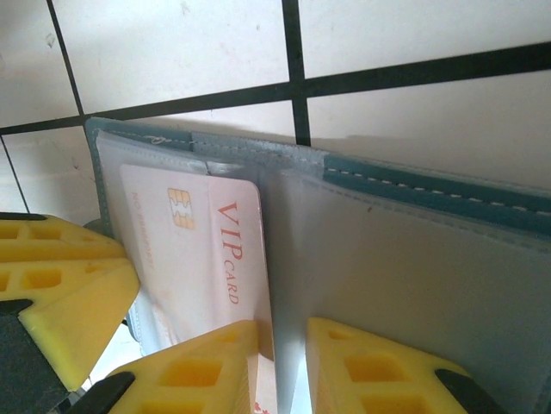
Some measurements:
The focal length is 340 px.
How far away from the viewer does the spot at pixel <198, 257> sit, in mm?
Around 100mm
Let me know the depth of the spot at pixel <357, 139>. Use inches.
Around 2.8in
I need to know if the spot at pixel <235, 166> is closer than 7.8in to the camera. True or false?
True
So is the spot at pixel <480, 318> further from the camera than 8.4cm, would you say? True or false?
False
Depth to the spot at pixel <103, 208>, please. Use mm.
Around 137mm
